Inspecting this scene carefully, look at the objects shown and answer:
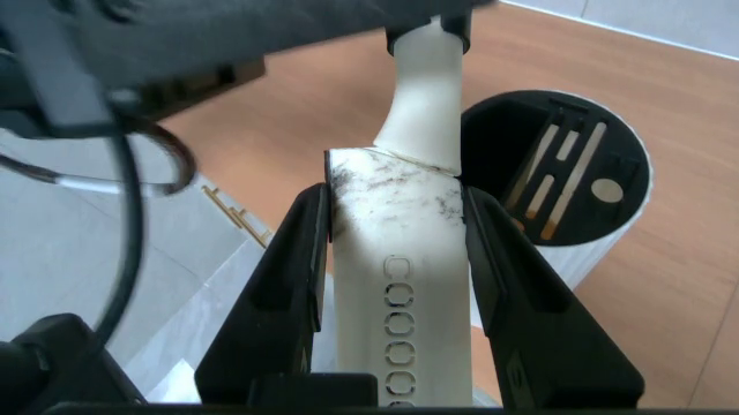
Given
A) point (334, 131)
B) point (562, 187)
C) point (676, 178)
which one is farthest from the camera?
point (334, 131)

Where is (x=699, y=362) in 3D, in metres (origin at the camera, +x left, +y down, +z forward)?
(-0.324, 0.152, 0.365)

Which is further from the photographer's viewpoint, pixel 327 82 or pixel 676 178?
pixel 327 82

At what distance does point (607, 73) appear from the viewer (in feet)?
1.957

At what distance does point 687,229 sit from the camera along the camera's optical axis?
436 millimetres

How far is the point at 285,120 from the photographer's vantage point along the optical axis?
67.5 cm

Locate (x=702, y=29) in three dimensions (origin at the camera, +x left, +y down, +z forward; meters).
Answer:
(-0.479, -0.254, 0.533)

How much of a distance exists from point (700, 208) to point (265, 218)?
1.833 ft

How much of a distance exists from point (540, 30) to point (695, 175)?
14.42 inches

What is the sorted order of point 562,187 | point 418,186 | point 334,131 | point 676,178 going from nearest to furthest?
point 418,186 → point 562,187 → point 676,178 → point 334,131

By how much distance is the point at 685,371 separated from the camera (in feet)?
1.190

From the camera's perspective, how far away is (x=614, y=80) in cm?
58.5

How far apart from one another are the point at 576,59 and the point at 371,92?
350mm

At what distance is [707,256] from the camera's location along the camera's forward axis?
0.417 meters

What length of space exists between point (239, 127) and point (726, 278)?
71.8cm

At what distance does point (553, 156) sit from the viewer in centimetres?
28.7

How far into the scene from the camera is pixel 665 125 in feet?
1.701

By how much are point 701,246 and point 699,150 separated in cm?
14.5

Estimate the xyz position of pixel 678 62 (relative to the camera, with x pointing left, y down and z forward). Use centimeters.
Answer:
(-47.7, -22.1, 57.1)

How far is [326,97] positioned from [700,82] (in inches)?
22.83

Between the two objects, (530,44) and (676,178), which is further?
(530,44)

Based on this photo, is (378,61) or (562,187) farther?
(378,61)

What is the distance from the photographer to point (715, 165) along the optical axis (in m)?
0.473
